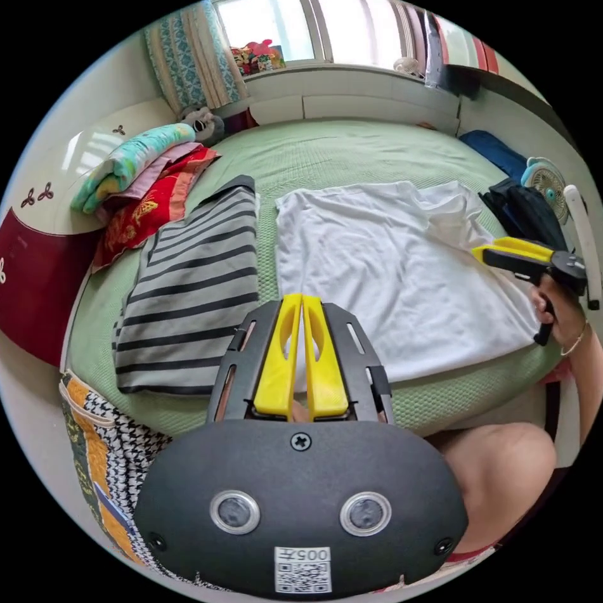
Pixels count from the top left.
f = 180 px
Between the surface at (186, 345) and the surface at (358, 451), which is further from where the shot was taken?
the surface at (186, 345)
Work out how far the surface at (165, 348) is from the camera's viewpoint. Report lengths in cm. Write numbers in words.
twenty-three centimetres
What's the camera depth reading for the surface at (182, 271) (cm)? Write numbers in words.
twenty-five centimetres
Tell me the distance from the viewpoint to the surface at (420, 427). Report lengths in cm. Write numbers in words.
eighteen centimetres
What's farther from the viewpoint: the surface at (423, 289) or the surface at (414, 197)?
the surface at (414, 197)
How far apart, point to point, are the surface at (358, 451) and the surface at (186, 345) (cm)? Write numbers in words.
twenty-seven centimetres
